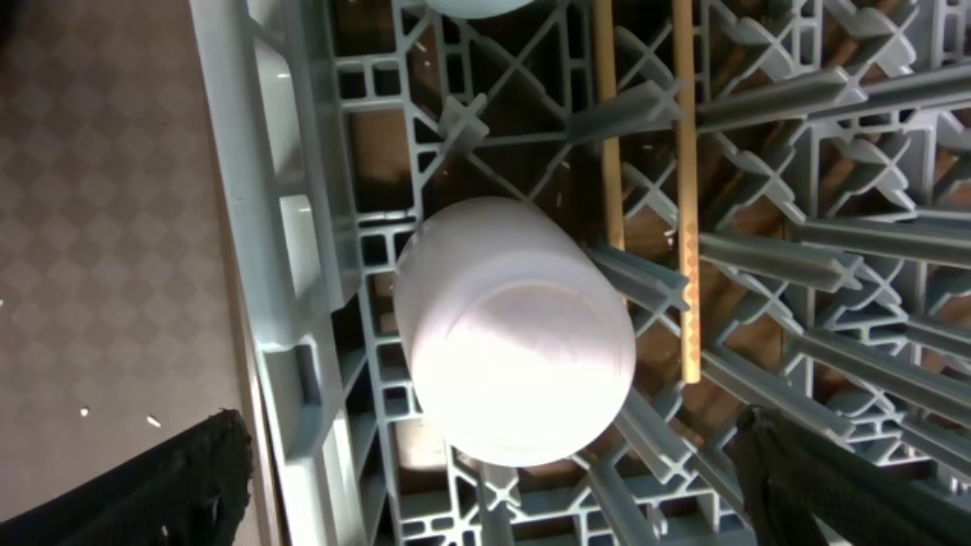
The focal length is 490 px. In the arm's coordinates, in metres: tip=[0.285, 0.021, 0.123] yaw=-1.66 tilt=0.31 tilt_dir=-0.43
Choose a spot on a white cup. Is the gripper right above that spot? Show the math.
White cup: pixel (510, 313)
Going straight down, the gripper lands at: (469, 401)
Gap right in the picture ~ 0.009 m
Gap up in the picture ~ 0.022 m
Picture right, in the arm's axes = (cos(yaw), sin(yaw)) = (cos(-1.66), sin(-1.66)) = (-0.089, -0.996)
Picture up, in the arm's axes = (-sin(yaw), cos(yaw)) = (0.996, -0.089)
Move = gap right * picture right + gap up * picture up = 0.009 * (-0.089, -0.996) + 0.022 * (0.996, -0.089) = (0.021, -0.011) m
Goal = tip + move = (0.285, 0.021) + (0.021, -0.011) = (0.306, 0.010) m
Length of the move = sqrt(0.021**2 + (-0.011)**2) = 0.024 m
Lined up (within 0.02 m)? 0.024 >= 0.02, so no
